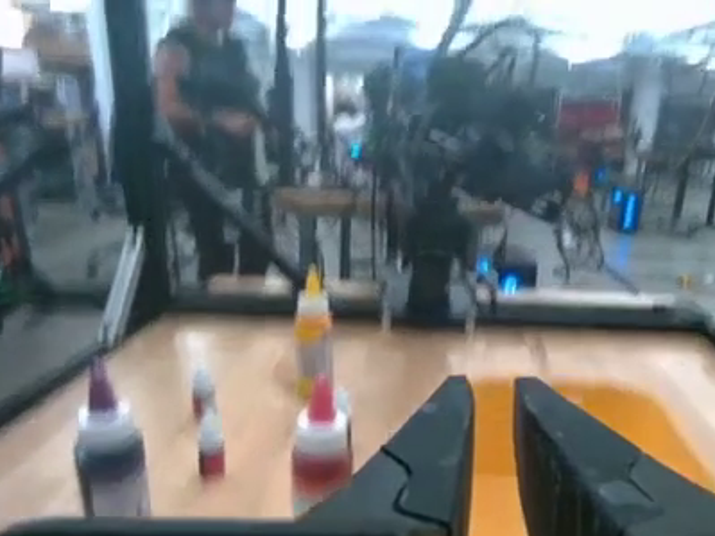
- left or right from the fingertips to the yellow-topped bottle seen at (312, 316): left
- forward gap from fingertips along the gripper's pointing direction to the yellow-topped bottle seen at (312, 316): 0.402 metres
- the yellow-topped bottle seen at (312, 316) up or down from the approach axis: down
